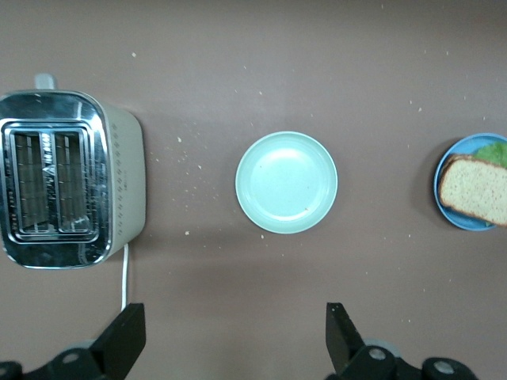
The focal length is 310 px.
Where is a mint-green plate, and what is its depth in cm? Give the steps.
Location: (286, 181)
Opposite edges: (235, 182), (337, 182)
Apparent size = 337 − 235 = 102 px
Real size ≈ 20.1 cm
Depth = focal length × real size ÷ apparent size = 310 × 20.1 ÷ 102 = 61.1 cm
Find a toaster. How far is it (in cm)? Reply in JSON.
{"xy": [67, 190], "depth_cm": 44.0}
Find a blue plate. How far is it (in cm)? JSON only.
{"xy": [464, 221], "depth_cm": 63.3}
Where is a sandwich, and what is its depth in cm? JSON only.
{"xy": [475, 190], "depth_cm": 59.4}
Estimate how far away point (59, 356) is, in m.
0.104
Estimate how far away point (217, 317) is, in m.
0.641
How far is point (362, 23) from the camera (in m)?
0.594
